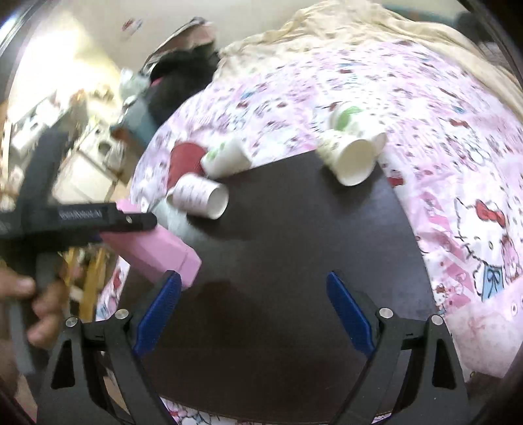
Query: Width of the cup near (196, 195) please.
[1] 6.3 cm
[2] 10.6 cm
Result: [1]
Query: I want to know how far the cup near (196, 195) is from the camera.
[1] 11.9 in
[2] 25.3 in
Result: [1]
